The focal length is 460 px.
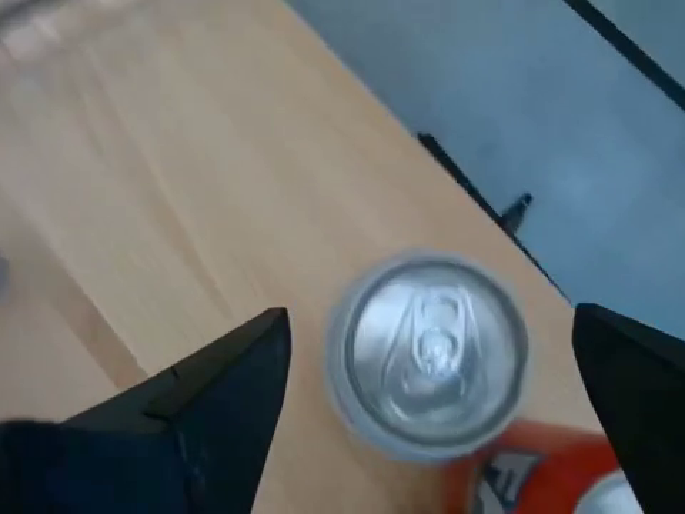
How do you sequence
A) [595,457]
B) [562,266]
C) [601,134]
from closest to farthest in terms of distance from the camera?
[595,457] < [562,266] < [601,134]

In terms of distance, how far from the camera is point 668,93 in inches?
56.39

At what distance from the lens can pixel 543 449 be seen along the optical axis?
144 mm

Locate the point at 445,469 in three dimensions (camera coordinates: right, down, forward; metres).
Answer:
(0.052, 0.107, 0.230)

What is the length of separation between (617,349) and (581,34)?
174.2 centimetres

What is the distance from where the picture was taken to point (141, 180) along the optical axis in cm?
26.3

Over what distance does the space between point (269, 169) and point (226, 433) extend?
0.684 feet

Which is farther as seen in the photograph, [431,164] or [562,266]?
[562,266]

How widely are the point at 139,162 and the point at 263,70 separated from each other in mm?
89

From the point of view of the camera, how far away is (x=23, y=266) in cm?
39.7

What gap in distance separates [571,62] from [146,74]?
5.049 ft

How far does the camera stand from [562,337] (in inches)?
9.74

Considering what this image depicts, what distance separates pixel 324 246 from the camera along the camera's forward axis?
25.7 centimetres

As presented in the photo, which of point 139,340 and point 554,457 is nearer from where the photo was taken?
point 554,457

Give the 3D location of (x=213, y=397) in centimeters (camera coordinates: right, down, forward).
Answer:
(-1.8, 2.0, 6.9)

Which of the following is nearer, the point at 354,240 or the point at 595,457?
the point at 595,457

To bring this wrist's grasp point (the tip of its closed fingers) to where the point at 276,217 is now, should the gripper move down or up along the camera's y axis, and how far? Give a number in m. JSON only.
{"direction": "up", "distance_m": 0.039}

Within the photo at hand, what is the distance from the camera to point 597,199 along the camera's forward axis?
1.33 metres

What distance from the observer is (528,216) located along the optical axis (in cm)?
131.3

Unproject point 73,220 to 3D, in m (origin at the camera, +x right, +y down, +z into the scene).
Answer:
(-0.140, -0.019, 0.256)

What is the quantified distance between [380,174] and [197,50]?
132mm

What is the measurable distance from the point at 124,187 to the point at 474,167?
1.22 m

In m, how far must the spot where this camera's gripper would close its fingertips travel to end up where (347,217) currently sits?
0.16

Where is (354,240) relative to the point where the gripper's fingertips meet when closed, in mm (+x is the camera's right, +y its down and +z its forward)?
(-13, -27, 150)

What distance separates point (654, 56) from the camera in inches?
57.46

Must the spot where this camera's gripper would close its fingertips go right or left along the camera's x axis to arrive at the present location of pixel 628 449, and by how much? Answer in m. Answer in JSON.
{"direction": "right", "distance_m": 0.032}

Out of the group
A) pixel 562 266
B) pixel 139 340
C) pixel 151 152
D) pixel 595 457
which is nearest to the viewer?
pixel 595 457
